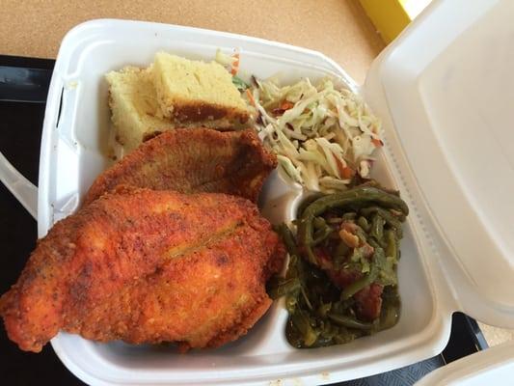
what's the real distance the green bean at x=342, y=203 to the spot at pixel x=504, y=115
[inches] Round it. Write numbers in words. Five inches
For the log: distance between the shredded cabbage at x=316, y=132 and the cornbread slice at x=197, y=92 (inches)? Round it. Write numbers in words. Four inches
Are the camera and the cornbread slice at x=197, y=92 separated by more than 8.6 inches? Yes
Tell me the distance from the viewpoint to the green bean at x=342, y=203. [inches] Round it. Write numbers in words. Nineteen inches
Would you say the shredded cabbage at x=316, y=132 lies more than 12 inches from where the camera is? Yes
